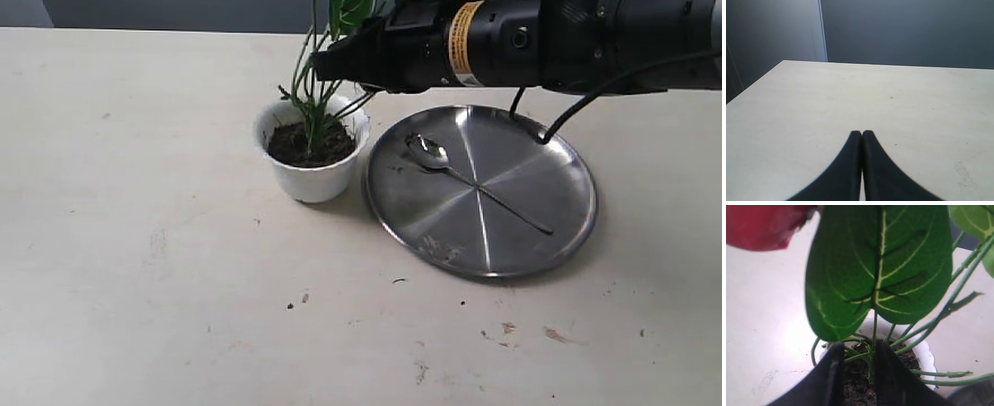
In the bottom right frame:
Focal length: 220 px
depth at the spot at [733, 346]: 42 centimeters.
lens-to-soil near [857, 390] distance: 26 centimeters.
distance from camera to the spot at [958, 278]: 40 centimeters.
